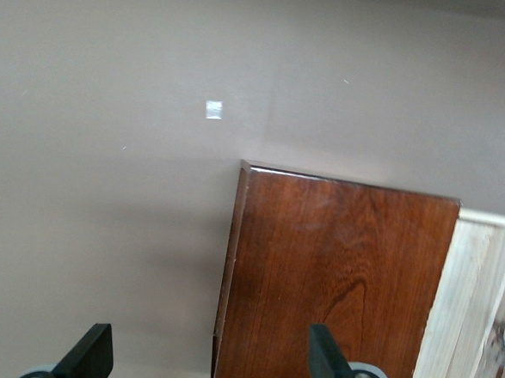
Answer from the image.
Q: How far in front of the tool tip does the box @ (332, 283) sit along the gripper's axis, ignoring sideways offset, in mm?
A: 236 millimeters
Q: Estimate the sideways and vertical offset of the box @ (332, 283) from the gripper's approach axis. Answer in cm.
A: Right: 13.1 centimeters, down: 4.8 centimeters
